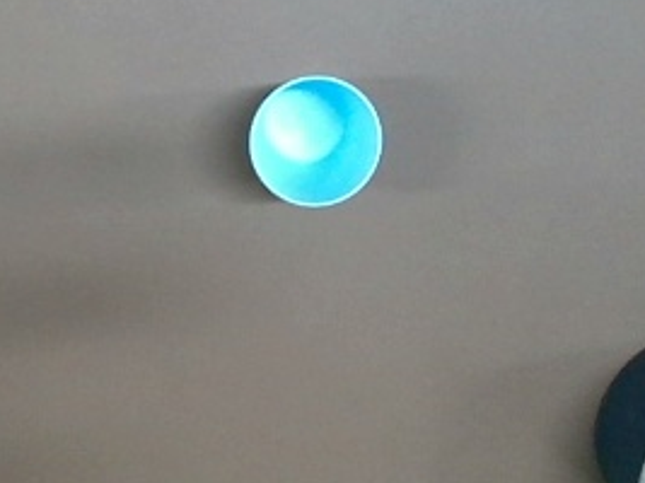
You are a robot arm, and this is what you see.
Let me know the depth of the point at <18, 242>. Measure in millimeters. About 621 mm from the camera.
Estimate the true distance between the point at <559, 319> and the point at <508, 47>. Measure in millimeters. Approximately 191 mm.
Compute the norm of the vector from the point at <382, 191> to the point at <42, 368>. Measure in millimeters. Approximately 267 mm.
the depth at the point at <42, 368> (millimeters)? I'd say 647 mm.
is the point at <109, 370> closer than 1000 mm to the camera Yep.
Report the depth value at the point at <305, 51>. Measure in millimeters. Maybe 607 mm.
